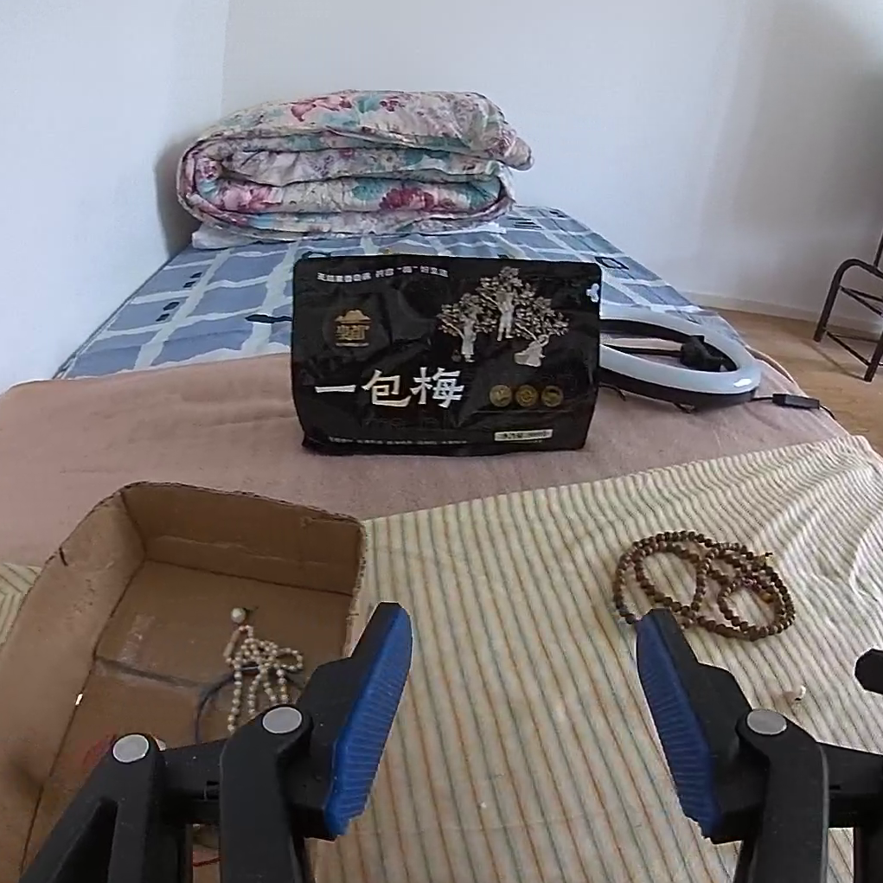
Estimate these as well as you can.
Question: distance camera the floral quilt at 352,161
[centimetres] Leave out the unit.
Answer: 89.7

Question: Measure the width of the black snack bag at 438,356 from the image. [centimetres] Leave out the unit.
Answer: 15.1

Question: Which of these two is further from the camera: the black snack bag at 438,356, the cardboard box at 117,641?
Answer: black snack bag

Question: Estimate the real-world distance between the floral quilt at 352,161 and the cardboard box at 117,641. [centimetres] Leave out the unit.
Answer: 100.1

